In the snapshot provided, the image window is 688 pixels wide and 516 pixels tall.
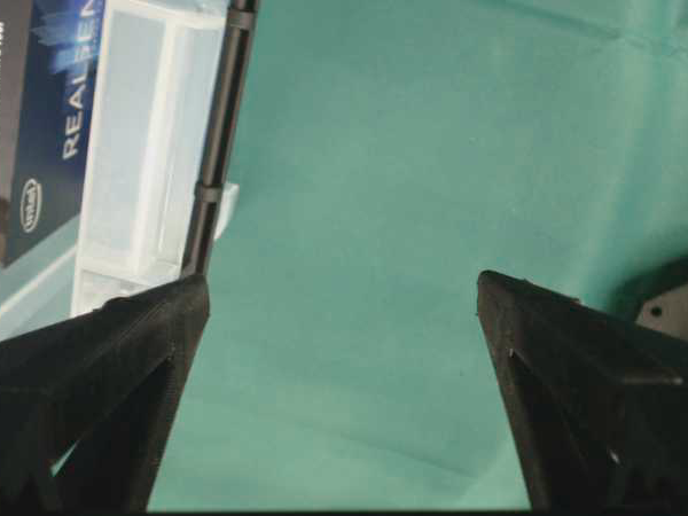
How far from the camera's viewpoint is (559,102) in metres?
0.333

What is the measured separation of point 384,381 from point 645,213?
0.509ft

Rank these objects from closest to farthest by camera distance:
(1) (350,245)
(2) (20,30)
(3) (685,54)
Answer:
(2) (20,30) → (3) (685,54) → (1) (350,245)

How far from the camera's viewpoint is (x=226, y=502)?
1.453 ft

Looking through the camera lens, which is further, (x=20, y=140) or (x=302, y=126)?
(x=302, y=126)

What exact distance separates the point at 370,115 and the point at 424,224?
59 millimetres

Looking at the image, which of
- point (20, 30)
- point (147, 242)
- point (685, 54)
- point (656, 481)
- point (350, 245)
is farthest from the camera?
point (350, 245)

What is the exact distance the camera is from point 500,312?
0.141 metres

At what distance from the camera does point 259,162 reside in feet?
1.180

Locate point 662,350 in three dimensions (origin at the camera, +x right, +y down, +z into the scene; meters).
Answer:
(0.043, 0.013, 0.101)

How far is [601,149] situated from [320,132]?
0.422ft

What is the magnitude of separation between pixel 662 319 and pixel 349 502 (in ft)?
0.669

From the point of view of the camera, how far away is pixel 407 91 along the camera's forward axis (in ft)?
1.112

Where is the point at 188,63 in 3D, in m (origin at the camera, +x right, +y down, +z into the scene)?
(-0.039, -0.048, 0.186)

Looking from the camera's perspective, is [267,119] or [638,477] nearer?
[638,477]

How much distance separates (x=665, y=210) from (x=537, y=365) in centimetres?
25.6

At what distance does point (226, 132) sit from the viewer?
9.96 inches

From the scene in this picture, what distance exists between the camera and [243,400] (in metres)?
0.413

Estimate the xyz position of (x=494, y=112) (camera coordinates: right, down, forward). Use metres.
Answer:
(0.068, -0.066, 0.338)

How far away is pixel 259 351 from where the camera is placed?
40.0 centimetres

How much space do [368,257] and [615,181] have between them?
0.121 meters

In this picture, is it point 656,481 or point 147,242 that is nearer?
point 656,481

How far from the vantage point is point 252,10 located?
23.7 centimetres
